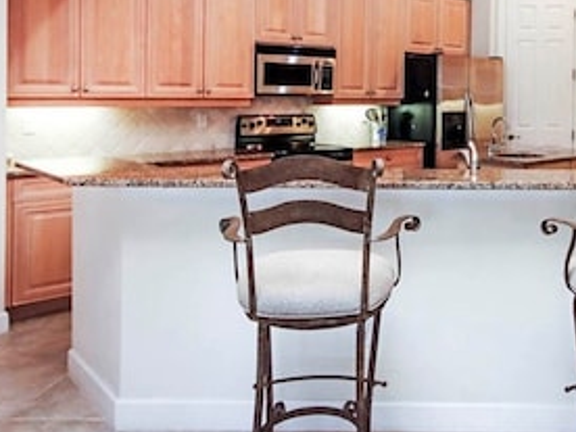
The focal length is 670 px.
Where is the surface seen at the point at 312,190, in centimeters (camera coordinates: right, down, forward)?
(10, -10, 260)

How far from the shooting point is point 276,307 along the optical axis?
6.58 ft

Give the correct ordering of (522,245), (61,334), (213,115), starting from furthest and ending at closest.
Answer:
(213,115)
(61,334)
(522,245)

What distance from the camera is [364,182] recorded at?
1.84 meters

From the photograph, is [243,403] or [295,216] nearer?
[295,216]

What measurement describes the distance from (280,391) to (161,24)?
278 centimetres

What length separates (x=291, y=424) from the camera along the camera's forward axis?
9.28 ft

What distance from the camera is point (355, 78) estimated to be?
5.49m

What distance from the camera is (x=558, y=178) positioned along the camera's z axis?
2.27m

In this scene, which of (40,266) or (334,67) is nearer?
(40,266)

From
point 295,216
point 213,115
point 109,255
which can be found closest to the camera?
point 295,216

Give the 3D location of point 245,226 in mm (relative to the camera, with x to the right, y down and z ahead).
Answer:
(-105, 22, 1917)

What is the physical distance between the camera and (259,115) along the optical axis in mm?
5430

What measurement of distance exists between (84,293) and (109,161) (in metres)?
0.60

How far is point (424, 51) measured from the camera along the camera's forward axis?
5.76 metres

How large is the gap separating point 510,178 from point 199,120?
3.31 m

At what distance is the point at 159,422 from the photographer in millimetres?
2943

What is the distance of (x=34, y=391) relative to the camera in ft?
11.2

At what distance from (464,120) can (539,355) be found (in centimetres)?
339

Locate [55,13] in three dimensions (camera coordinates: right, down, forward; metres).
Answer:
(-1.37, -1.24, 4.35)

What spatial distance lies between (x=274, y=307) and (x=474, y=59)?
416 cm

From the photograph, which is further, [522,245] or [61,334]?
[61,334]

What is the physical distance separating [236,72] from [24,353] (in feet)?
7.22
